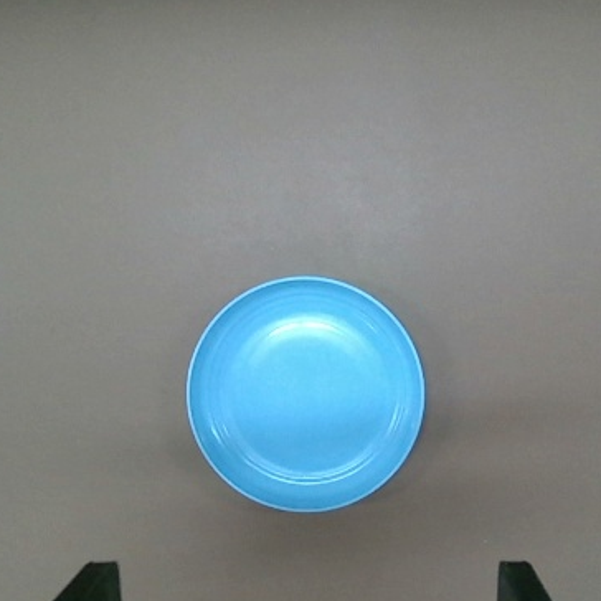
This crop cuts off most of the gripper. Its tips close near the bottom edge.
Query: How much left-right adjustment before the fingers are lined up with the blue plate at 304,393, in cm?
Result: Left 3.1 cm.
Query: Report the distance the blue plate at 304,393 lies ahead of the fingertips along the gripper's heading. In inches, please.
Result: 15.2 in.
